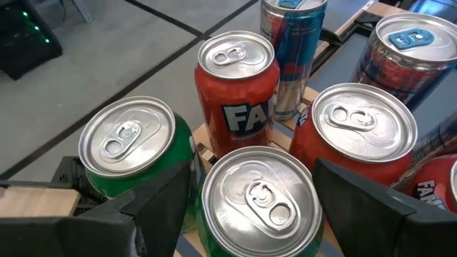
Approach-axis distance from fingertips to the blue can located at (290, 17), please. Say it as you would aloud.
Ten centimetres

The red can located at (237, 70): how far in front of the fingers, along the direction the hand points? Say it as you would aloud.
Five centimetres

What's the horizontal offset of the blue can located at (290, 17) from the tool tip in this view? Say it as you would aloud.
Right by three centimetres

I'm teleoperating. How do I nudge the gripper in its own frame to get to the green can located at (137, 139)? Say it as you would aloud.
Left by six centimetres / up by one centimetre / forward by one centimetre

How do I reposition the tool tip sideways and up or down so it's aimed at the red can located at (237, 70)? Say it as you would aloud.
Left by one centimetre / up by four centimetres

